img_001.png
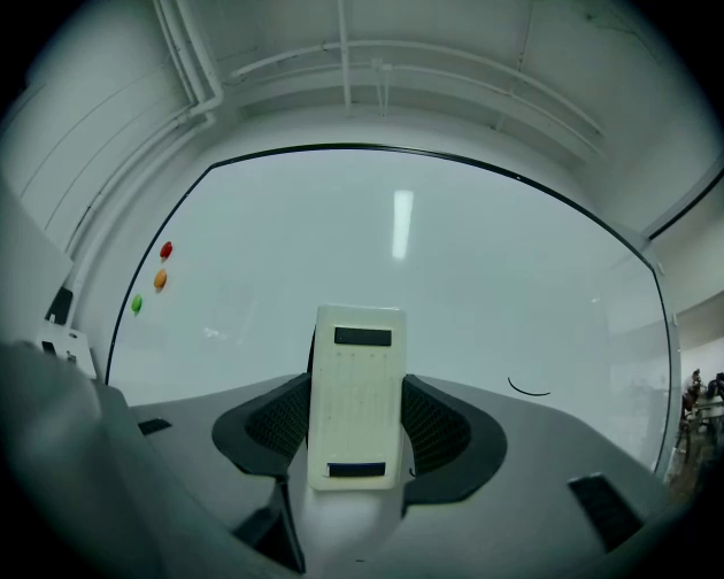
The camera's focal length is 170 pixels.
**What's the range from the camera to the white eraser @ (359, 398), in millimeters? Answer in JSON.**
{"result_mm": 82}

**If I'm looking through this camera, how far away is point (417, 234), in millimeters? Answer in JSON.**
{"result_mm": 157}

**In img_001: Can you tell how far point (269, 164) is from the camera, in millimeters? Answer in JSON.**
{"result_mm": 239}

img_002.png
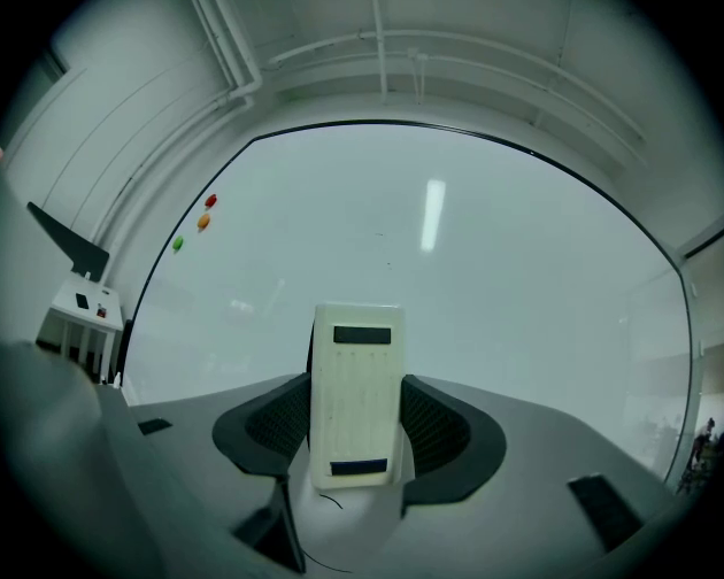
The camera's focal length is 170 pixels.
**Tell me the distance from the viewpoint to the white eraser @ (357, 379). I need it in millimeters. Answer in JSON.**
{"result_mm": 83}

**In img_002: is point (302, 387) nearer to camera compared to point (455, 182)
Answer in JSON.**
{"result": true}

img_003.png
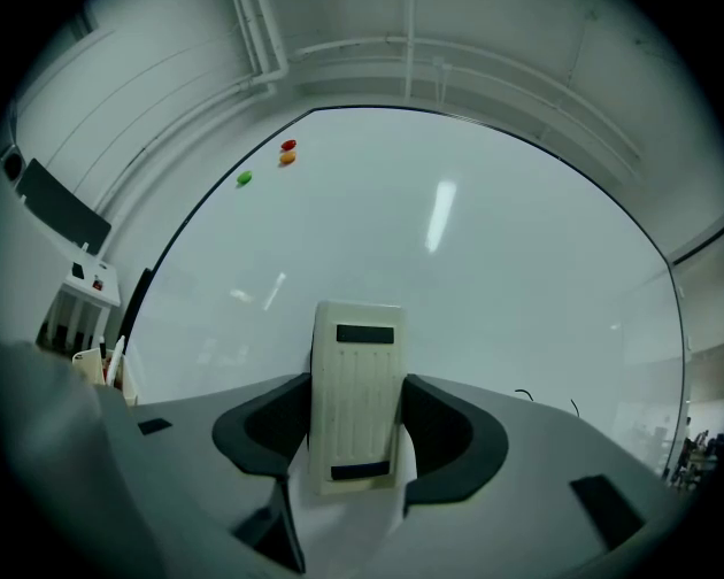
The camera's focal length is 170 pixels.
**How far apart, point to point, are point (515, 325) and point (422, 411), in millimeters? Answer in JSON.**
{"result_mm": 107}

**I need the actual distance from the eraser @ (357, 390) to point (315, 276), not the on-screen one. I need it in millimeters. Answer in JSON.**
{"result_mm": 99}

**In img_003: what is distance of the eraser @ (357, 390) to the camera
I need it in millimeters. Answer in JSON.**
{"result_mm": 81}

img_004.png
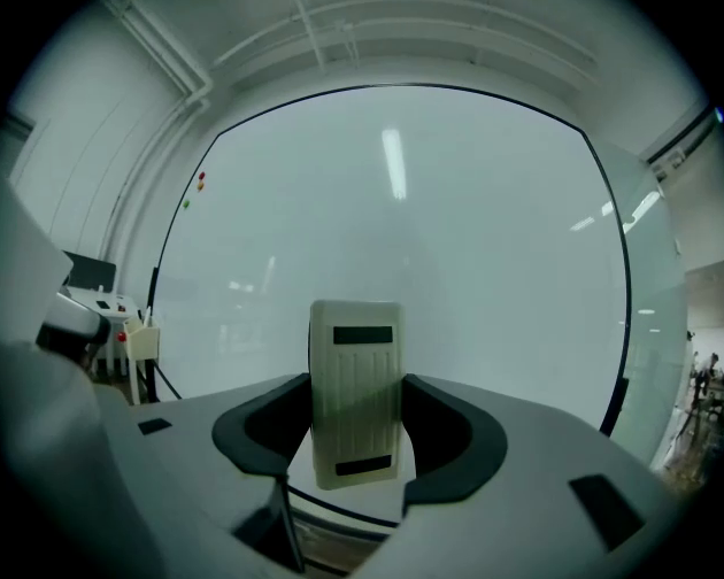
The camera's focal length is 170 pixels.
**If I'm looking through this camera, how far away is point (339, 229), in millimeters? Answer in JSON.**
{"result_mm": 234}

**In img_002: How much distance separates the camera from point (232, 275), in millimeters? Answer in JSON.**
{"result_mm": 175}

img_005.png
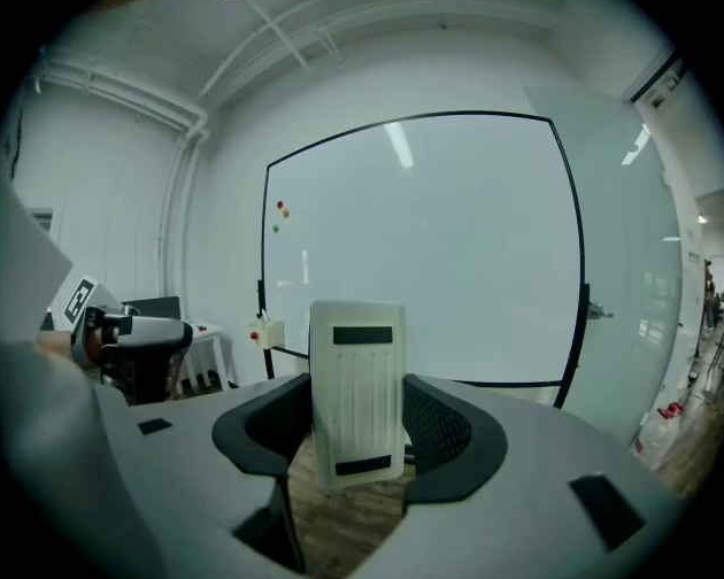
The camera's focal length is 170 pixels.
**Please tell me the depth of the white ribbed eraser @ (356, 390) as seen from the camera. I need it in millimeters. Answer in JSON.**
{"result_mm": 79}

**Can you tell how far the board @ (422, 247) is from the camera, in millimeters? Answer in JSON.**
{"result_mm": 482}

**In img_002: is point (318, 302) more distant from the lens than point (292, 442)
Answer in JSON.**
{"result": true}

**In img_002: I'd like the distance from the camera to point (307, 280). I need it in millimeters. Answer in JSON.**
{"result_mm": 152}

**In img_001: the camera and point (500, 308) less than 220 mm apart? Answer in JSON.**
{"result": true}

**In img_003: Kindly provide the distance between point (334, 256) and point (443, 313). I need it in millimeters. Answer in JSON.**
{"result_mm": 102}

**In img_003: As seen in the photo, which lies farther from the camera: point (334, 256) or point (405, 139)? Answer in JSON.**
{"result": "point (405, 139)"}

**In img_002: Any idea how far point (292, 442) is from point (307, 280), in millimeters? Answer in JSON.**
{"result_mm": 121}

